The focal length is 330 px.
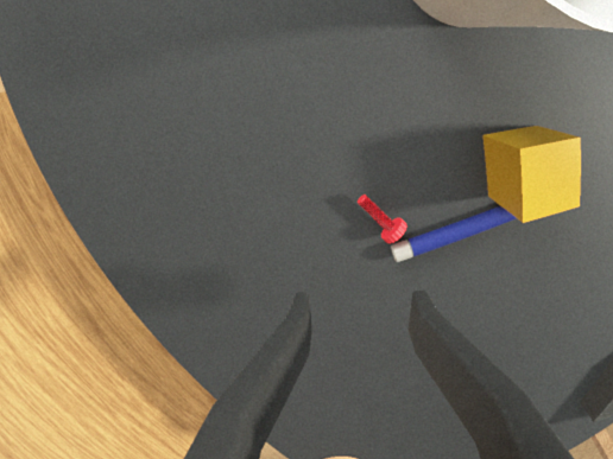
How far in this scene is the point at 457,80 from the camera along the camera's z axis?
0.143m

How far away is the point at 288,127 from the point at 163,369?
0.545 m

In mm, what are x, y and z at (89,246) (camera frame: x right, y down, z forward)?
(-149, 13, 197)

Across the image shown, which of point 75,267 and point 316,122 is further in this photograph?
point 75,267

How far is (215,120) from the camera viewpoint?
160 mm

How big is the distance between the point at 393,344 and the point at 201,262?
136 millimetres

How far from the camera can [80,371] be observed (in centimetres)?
37.7

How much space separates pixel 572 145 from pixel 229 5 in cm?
17.6

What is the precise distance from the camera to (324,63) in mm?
146

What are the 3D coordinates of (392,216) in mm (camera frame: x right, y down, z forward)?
(46, -7, 175)

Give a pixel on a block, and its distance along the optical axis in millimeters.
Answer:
(533, 171), 121 millimeters

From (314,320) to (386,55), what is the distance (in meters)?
0.159

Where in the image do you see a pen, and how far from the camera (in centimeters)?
(450, 234), 16.7 centimeters

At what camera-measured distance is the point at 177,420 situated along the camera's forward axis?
19.57 inches

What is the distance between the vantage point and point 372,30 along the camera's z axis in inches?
5.40

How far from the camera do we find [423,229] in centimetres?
17.7

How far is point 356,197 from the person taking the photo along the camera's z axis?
17.2 centimetres

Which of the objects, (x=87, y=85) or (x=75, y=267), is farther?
(x=75, y=267)

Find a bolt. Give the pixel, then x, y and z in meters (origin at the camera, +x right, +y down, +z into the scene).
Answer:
[390, 227], at (0.043, -0.001, 0.167)
